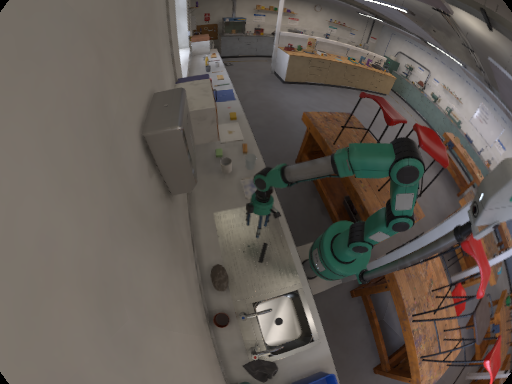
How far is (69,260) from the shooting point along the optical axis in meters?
0.13

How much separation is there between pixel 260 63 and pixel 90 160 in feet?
20.78

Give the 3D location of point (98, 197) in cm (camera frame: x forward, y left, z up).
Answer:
(22.9, 25.3, -0.9)

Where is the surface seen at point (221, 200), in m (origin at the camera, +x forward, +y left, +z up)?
(1.235, 0.229, -0.056)

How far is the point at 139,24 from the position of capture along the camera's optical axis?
0.36 m

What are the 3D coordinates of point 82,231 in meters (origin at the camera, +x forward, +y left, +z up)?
(0.173, 0.233, -0.053)

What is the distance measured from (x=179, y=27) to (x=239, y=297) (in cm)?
429.5

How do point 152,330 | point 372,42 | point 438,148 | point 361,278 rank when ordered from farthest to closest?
point 372,42 → point 438,148 → point 361,278 → point 152,330

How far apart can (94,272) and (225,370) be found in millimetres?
963

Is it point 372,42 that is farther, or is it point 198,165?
point 372,42

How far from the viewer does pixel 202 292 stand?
870 mm

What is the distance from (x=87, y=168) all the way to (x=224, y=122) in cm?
161.8

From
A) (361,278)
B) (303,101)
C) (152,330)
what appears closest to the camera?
(152,330)

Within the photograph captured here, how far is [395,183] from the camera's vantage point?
48.2cm

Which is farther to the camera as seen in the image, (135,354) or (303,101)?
(303,101)

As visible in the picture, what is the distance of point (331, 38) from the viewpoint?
555.7cm

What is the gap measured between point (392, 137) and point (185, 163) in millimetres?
4671

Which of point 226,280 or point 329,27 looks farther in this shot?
point 329,27

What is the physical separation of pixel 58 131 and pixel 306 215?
90.84 inches

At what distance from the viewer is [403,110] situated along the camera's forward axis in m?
4.69

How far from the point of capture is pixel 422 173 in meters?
0.38

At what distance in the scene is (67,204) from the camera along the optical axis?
151 mm

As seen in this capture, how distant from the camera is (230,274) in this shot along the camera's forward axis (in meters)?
0.98
